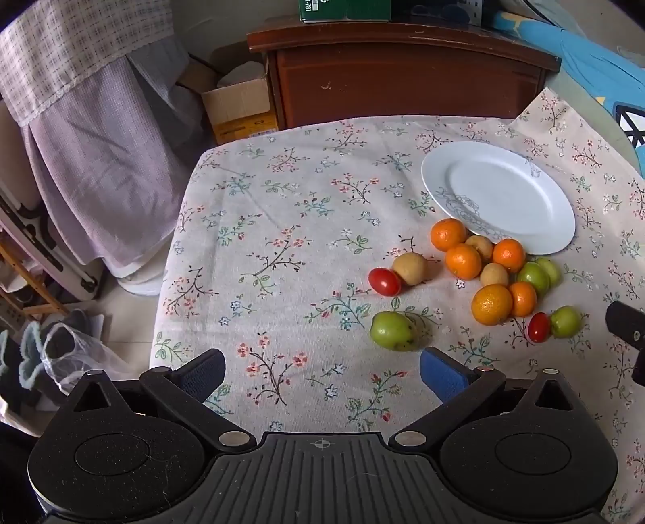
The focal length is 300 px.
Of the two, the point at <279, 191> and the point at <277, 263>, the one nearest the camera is the point at <277, 263>.
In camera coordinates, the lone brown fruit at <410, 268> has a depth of 242 millimeters.
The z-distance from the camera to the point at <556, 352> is 196 millimeters.
